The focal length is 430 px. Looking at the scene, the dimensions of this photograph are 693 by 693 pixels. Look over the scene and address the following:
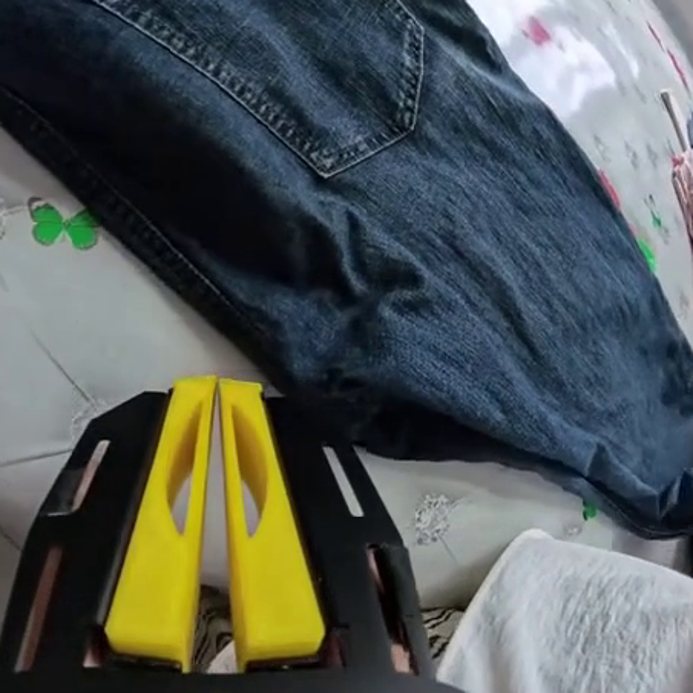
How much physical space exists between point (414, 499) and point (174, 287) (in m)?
0.223

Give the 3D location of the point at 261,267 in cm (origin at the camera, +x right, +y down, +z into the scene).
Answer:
(-4.7, -4.5, 24.0)

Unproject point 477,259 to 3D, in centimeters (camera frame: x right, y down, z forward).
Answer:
(10.9, -7.0, 35.0)

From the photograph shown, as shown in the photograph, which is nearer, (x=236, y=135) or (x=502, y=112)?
(x=236, y=135)

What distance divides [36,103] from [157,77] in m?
0.073

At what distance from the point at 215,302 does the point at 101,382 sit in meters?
0.077

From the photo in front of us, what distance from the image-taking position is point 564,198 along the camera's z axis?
1.406 ft

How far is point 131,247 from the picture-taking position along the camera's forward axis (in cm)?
21.5

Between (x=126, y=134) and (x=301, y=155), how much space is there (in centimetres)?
10.9

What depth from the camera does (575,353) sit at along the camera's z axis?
1.400 ft

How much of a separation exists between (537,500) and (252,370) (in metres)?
0.318

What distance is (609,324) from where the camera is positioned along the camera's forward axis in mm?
467

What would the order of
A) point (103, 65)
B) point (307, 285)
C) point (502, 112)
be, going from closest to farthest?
point (103, 65)
point (307, 285)
point (502, 112)

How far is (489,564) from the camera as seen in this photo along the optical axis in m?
0.359

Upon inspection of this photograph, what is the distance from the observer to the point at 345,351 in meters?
0.254

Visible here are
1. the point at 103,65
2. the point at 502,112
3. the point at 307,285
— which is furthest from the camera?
the point at 502,112

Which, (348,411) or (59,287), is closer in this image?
(59,287)

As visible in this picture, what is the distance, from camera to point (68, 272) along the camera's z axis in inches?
7.77

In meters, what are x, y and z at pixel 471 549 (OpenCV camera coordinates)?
(0.115, 0.167, 0.344)

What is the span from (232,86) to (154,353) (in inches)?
6.46

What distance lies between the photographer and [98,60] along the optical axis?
0.170m

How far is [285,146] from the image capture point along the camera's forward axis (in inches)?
10.12

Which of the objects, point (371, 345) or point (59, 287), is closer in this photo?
point (59, 287)
